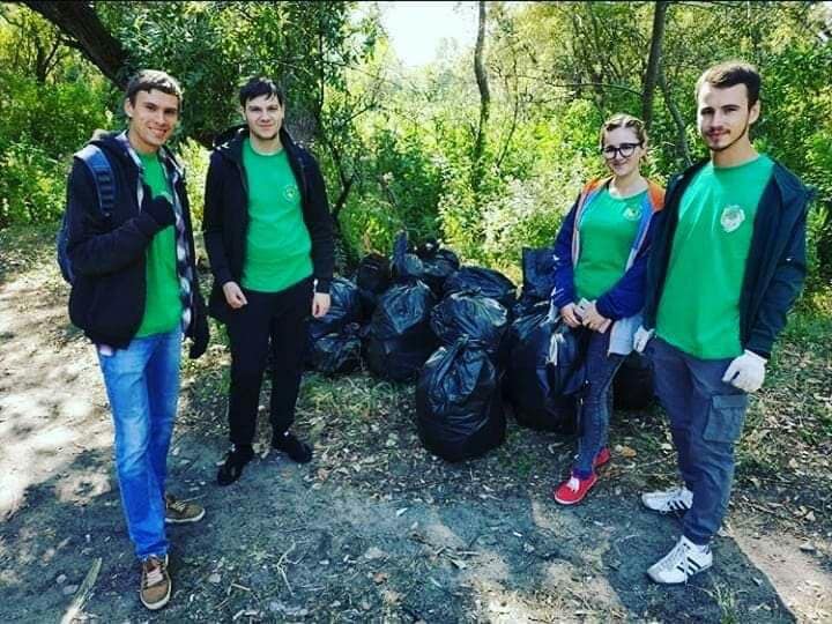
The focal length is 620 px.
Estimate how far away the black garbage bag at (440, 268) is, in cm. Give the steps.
Edge pixels: (417, 246), (446, 284)
True size: about 32.7 cm
Size in pixels = sqrt((446 - 417)^2 + (284 - 246)^2) = 48 px
Distance = focal length * true size / size in pixels = 620 * 32.7 / 48 = 422.4 cm
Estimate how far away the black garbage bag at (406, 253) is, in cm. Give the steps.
Edge pixels: (401, 231), (408, 282)
True size: about 33.6 cm
Size in pixels = sqrt((408 - 401)^2 + (282 - 231)^2) = 51 px
Distance = focal length * true size / size in pixels = 620 * 33.6 / 51 = 408.5 cm
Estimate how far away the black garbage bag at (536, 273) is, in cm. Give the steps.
Edge pixels: (538, 247), (538, 300)
True size: about 32.0 cm
Size in pixels = 300 - 247 = 53 px
Distance = focal length * true size / size in pixels = 620 * 32.0 / 53 = 374.3 cm
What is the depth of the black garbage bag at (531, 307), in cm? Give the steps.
Edge pixels: (512, 308), (550, 301)
True size: about 22.9 cm
Size in pixels = sqrt((550 - 512)^2 + (308 - 301)^2) = 39 px
Distance = focal length * true size / size in pixels = 620 * 22.9 / 39 = 364.1 cm
